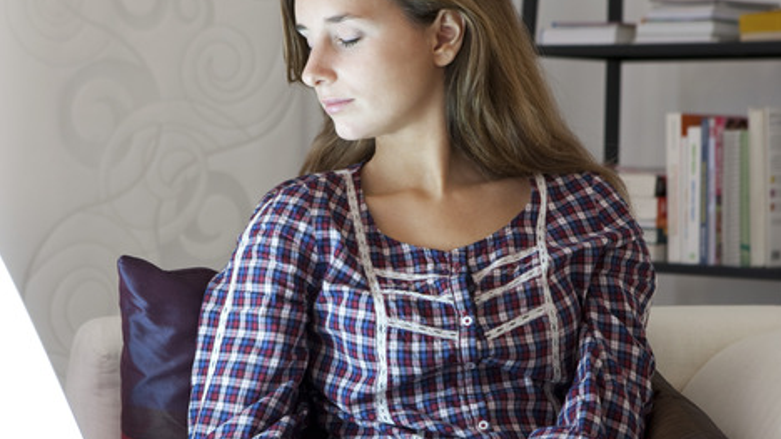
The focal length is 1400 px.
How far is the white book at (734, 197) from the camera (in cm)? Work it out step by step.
Endpoints: (735, 128), (733, 266)
Actual size ~ 27.3 cm
Apparent size = sqrt((735 - 733)**2 + (266 - 128)**2) = 138 px
Distance from the camera = focal length * actual size / apparent size = 1400 * 27.3 / 138 = 277.0 cm
